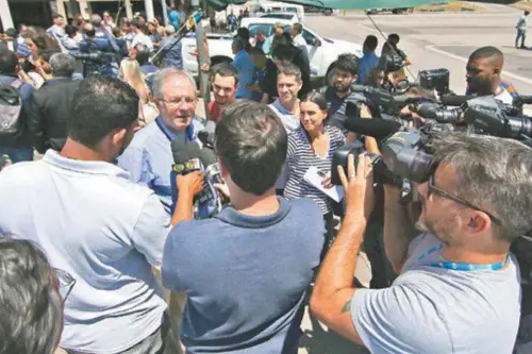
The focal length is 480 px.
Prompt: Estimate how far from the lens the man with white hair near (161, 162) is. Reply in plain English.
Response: The distance from the camera to the man with white hair near (161, 162) is 220 cm.

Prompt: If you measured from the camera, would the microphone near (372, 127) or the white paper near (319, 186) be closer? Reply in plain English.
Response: In this photo, of the microphone near (372, 127) and the white paper near (319, 186), the one closer to the camera is the microphone.

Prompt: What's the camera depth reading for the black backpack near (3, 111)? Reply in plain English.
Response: Relative to the camera, the black backpack near (3, 111) sits at a depth of 335 cm.

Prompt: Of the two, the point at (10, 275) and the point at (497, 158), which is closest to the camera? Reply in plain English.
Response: Of the point at (10, 275) and the point at (497, 158), the lower depth value goes to the point at (10, 275).

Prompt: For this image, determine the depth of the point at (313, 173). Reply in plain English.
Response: From the viewpoint of this photo, the point at (313, 173) is 250 cm away.

